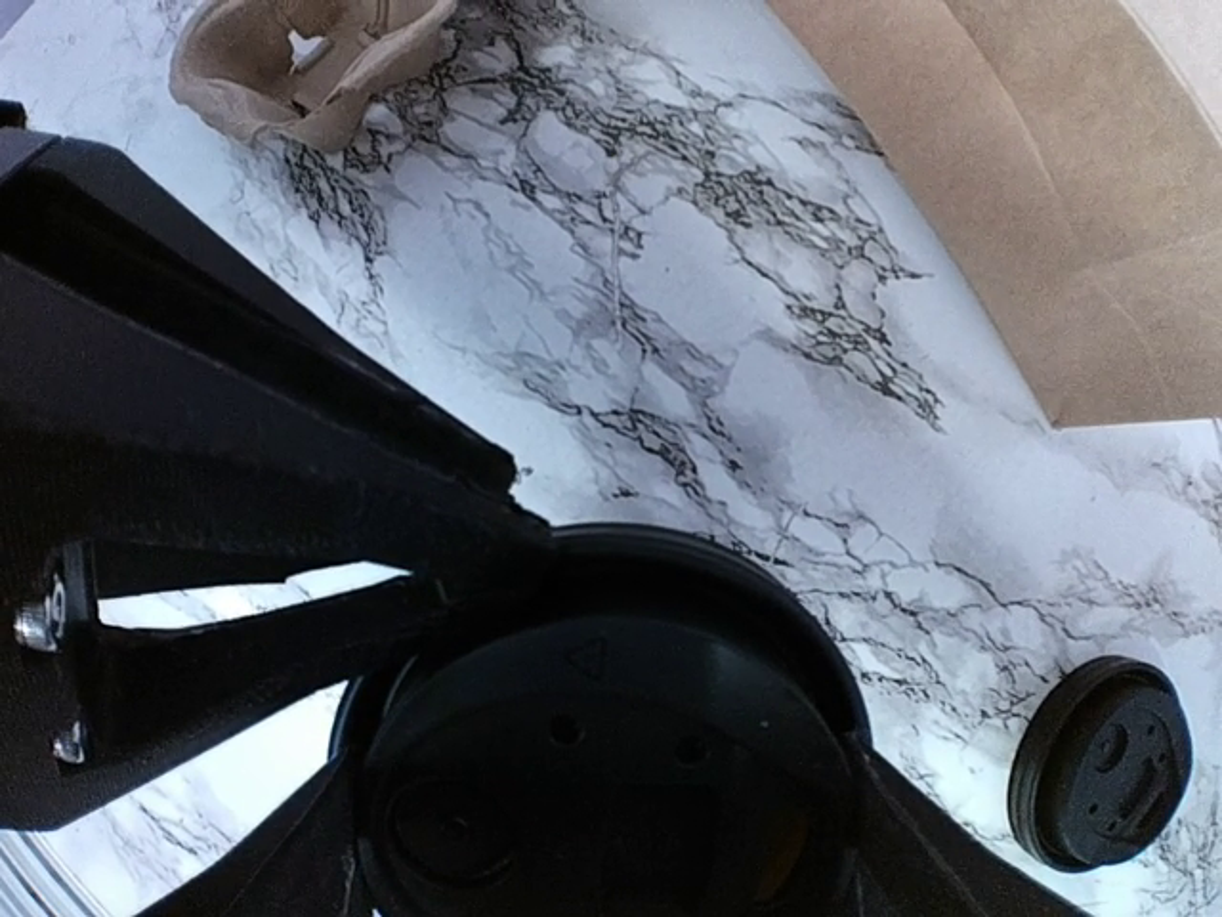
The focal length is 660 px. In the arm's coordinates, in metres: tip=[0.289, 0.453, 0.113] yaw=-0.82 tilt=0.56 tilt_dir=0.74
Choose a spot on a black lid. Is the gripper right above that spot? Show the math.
Black lid: at (1100, 772)
Spot straight below the gripper: (602, 786)
Gap right in the picture ≈ 0.183 m
Gap up in the picture ≈ -0.059 m, after correcting for the viewing angle (in raw pixels, the point is above the landing spot)
Picture right, in the arm's axes = (cos(yaw), sin(yaw)) = (cos(-0.82), sin(-0.82)) = (0.682, -0.731)
Picture up, in the arm's axes = (-sin(yaw), cos(yaw)) = (0.731, 0.682)
Move = gap right × picture right + gap up × picture up = 0.183 × (0.682, -0.731) + (-0.059) × (0.731, 0.682) = (0.082, -0.174) m
Target = tip + move = (0.289, 0.453) + (0.082, -0.174) = (0.371, 0.279) m
Distance to move = √(0.082² + (-0.174)²) = 0.192 m
Lined up (within 0.02 m)? 0.192 ≥ 0.02, so no
